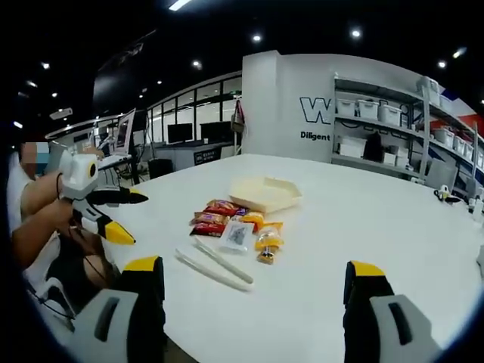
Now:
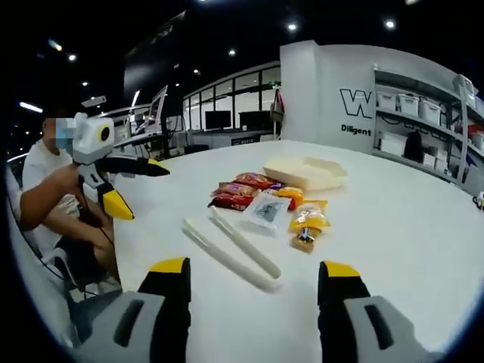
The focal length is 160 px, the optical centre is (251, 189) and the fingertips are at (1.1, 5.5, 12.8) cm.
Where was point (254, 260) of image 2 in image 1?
[233, 273]
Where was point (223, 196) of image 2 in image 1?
[201, 225]
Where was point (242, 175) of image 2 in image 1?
[211, 202]
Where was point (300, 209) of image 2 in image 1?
[261, 231]
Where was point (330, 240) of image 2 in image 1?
[285, 254]
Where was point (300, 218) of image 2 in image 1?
[261, 240]
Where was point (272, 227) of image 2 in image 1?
[242, 248]
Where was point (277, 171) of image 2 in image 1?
[241, 199]
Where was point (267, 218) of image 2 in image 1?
[238, 242]
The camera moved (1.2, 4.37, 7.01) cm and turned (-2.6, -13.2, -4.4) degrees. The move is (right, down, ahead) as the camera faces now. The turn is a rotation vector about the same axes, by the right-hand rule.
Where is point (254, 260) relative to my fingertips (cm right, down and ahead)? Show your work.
Same point in image 1: (233, 273)
Lens distortion: too large to triangulate
Estimated depth ≈ 15.5 cm
Right of the camera ≈ 0.3 cm
Down from the camera ≈ 7.3 cm
From the fingertips = (right, down, depth) − fingertips = (0.3, 7.3, 15.5) − (1.1, 5.5, 12.8) = (-0.8, 1.8, 2.7) cm
Would the fingertips close on that exact spot? no
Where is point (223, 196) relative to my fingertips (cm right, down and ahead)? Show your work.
Same point in image 1: (201, 225)
Lens distortion: too large to triangulate
Estimated depth ≈ 26.2 cm
Right of the camera = (x − centre x) × depth / focal length = (223 − 251) × 26.2 / 160 = -4.6 cm
Down from the camera = (y − centre y) × depth / focal length = (196 − 189) × 26.2 / 160 = 1.1 cm
From the fingertips = (right, down, depth) − fingertips = (-4.6, 1.1, 26.2) − (1.1, 5.5, 12.8) = (-5.7, -4.4, 13.4) cm
Would the fingertips close on that exact spot? no
